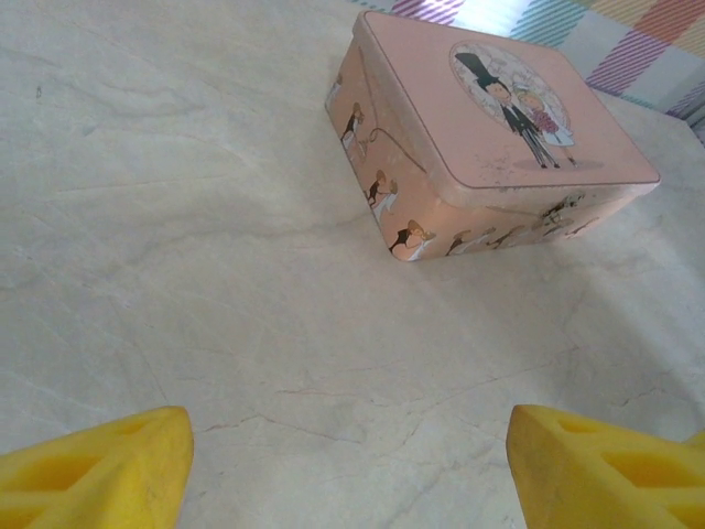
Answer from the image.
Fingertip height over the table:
148 mm.
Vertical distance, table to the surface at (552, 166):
85 mm.
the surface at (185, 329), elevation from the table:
0 mm.
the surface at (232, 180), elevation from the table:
0 mm.
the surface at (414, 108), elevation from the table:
84 mm.
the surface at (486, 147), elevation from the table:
85 mm.
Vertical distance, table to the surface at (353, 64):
54 mm.
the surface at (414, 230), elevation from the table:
32 mm.
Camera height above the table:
238 mm.
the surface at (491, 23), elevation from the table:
21 mm.
